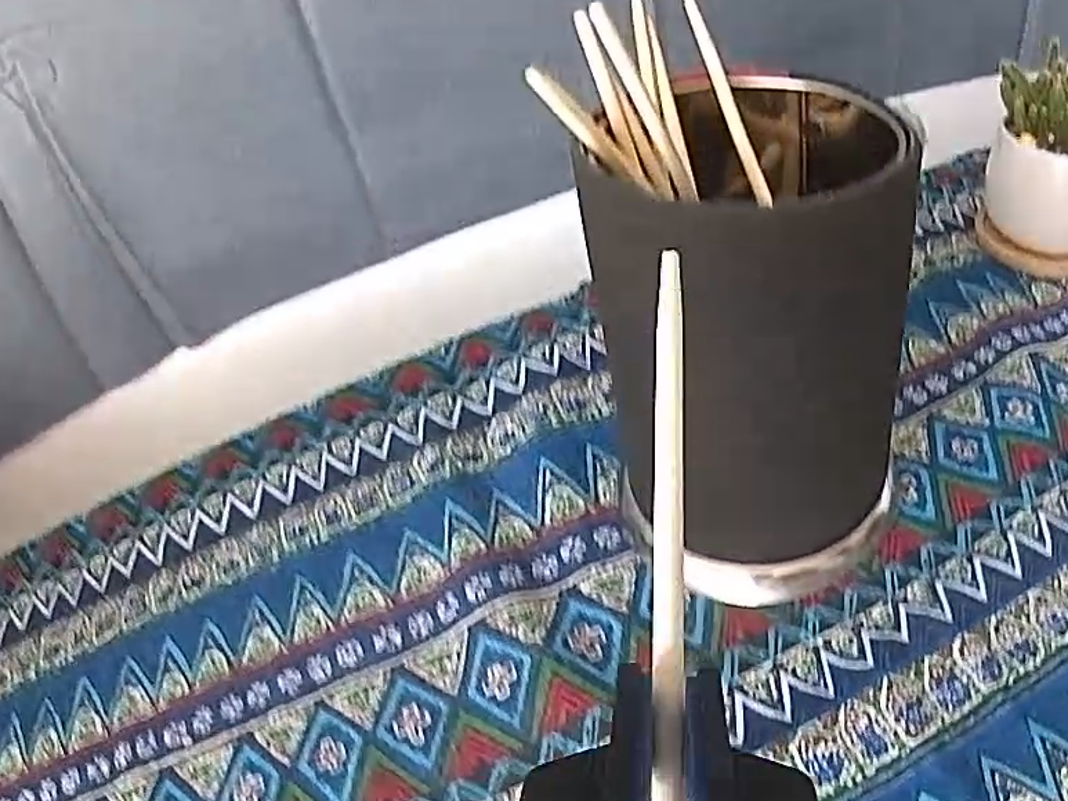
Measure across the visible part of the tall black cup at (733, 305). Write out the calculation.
Actual size ≈ 19.4 cm
Endpoints: (707, 592), (754, 77)
Apparent size = √((754 - 707)² + (592 - 77)²) = 517 px
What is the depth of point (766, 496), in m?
0.29
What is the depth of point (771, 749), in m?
0.28
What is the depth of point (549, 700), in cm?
29.8
